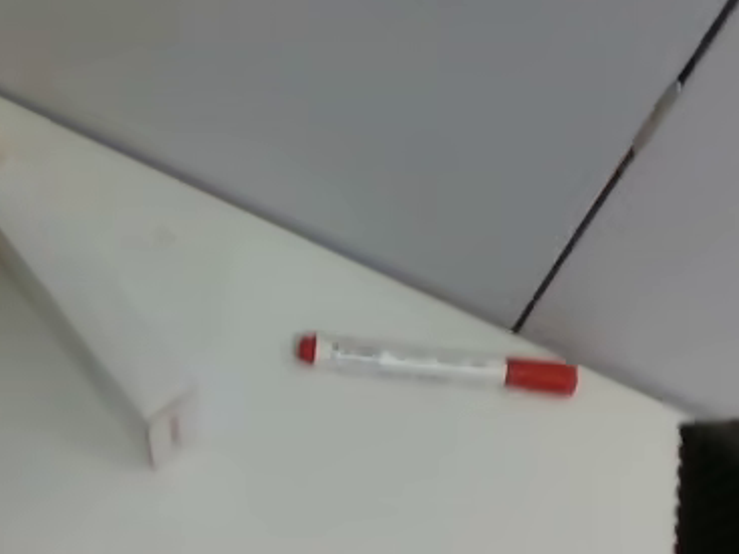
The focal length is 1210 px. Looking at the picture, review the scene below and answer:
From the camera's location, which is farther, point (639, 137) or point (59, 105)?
point (59, 105)

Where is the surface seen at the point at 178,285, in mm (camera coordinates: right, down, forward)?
(-100, 4, 627)

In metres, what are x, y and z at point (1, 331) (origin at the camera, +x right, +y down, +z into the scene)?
(-0.186, 0.027, 0.603)

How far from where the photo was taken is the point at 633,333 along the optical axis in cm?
59.9

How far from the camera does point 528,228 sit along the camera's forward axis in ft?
1.856

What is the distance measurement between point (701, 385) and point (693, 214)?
131 mm

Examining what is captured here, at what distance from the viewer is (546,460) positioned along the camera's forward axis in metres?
0.617

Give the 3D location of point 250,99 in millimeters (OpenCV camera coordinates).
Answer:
(-57, -85, 582)

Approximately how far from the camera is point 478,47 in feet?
1.575

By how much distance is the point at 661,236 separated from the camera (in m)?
0.529

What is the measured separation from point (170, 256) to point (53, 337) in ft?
0.245

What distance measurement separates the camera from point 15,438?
1.886 ft

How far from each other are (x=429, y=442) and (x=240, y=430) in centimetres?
9.5

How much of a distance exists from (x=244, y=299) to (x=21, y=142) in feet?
0.517

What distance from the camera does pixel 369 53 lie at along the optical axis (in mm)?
512

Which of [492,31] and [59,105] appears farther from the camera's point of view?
[59,105]

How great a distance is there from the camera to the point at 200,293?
628 millimetres

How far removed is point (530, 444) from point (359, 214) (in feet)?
0.476

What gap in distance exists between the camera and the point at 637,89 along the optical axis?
0.462m

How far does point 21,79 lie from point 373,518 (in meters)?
0.309
